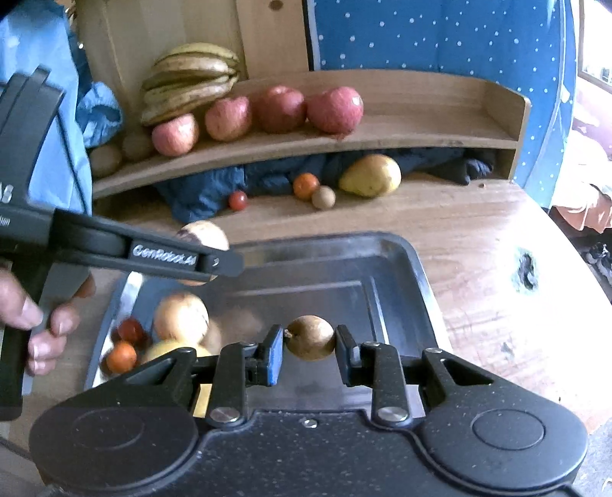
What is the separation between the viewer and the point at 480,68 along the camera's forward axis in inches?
12.95

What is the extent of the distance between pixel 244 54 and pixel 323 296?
1.152 ft

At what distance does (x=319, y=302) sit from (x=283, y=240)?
0.250ft

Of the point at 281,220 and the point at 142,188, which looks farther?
the point at 142,188

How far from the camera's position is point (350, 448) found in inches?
1.83

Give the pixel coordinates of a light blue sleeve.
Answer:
[55, 164]

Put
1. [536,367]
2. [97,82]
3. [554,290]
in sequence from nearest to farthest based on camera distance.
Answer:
[536,367], [554,290], [97,82]

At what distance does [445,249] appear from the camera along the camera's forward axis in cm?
27.6

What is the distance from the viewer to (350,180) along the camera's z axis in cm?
32.6

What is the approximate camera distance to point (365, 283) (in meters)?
0.256

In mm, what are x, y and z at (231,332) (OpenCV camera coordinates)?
(-67, 59, 233)

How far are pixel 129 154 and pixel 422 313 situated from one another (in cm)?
43.1

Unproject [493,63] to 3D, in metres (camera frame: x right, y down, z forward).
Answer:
(0.305, -0.332, 0.311)

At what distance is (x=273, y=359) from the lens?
0.103 m

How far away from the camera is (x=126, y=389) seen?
0.058 m

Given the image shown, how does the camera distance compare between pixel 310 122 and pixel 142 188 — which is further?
pixel 142 188

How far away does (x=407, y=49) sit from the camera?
0.321m

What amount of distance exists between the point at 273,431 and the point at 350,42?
44.3 centimetres
